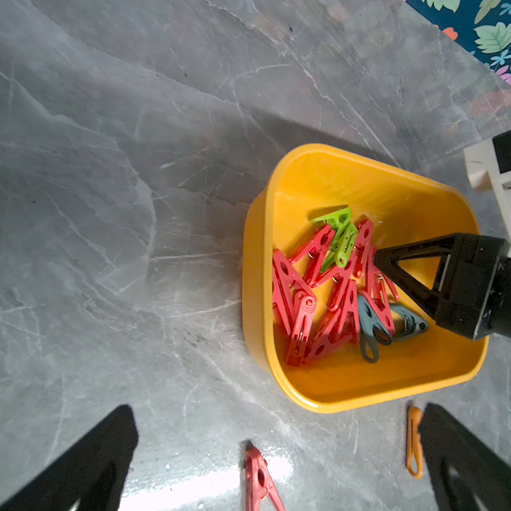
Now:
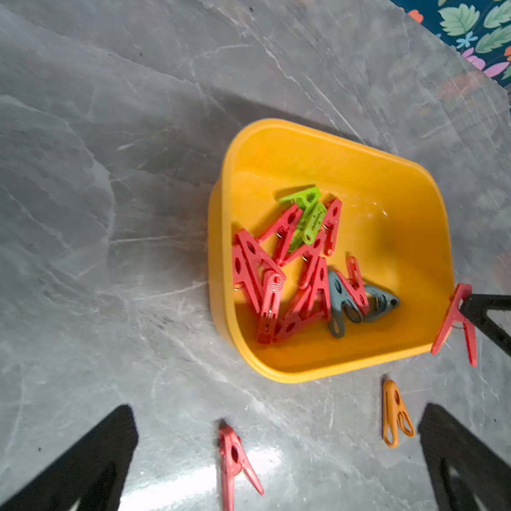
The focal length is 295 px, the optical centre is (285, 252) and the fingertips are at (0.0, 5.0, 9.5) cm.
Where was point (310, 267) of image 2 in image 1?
[340, 289]
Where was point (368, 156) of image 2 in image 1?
[405, 180]
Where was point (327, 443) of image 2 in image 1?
[350, 470]
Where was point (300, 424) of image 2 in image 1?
[325, 449]
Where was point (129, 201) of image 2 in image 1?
[169, 219]
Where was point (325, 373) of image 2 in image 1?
[355, 405]
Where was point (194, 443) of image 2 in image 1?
[221, 463]
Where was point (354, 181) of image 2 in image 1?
[387, 203]
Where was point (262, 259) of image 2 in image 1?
[294, 280]
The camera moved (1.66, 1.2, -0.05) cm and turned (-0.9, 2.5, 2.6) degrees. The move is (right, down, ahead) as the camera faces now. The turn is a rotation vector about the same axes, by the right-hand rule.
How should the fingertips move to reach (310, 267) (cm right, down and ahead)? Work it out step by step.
Match in image 1: (340, 289)
Lens distortion: small
Without the rotation = (340, 289) rotated by (0.9, -2.5, -2.6) degrees = (328, 282)
Parallax in x = 328 - 310 = 18 px
Pixels from centre = 328 - 285 = 43 px
Depth = (focal length * move right - pixels from centre * move ahead) / parallax = (295 * 1.66 - 43 * (-0.05)) / 18 = (489.7 - (-2.15)) / 18 = 491.85 / 18 = 27.3 cm
Right of the camera = (x - centre x) * depth / focal length = (310 - 285) * 27.3 / 295 = 2.3 cm
Down from the camera = (y - centre y) * depth / focal length = (267 - 252) * 27.3 / 295 = 1.4 cm
Offset = (right, down, depth) - fingertips = (2.3, 1.4, 27.3) - (0.0, 5.0, 9.5) = (2.3, -3.6, 17.8) cm
Between the fingers? no
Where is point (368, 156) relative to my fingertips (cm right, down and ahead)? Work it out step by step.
Match in image 1: (405, 180)
Lens distortion: small
Without the rotation = (405, 180) rotated by (0.9, -2.5, -2.6) degrees = (387, 171)
Parallax in x = 387 - 368 = 19 px
Pixels from centre = 387 - 285 = 102 px
Depth = (focal length * move right - pixels from centre * move ahead) / parallax = (295 * 1.66 - 102 * (-0.05)) / 19 = (489.7 - (-5.1)) / 19 = 494.8 / 19 = 26.0 cm
Right of the camera ~ 7.4 cm
Down from the camera ~ -8.0 cm
Offset = (right, down, depth) - fingertips = (7.4, -8.0, 26.0) - (0.0, 5.0, 9.5) = (7.4, -13.0, 16.5) cm
Between the fingers? no
